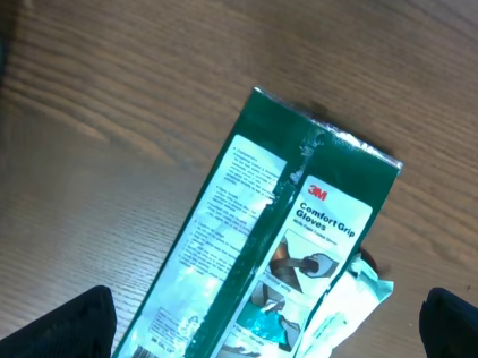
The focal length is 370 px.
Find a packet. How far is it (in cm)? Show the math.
Location: (297, 187)
Edges: (180, 232), (318, 305)
Apparent size = √((318 - 180)² + (305 - 232)²) = 156 px
Physical size ≈ 12.9 cm
Depth = focal length × physical size / apparent size = 370 × 12.9 / 156 = 30.6 cm
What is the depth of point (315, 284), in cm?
29.2
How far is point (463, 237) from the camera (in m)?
0.34
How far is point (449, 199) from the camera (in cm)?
33.4
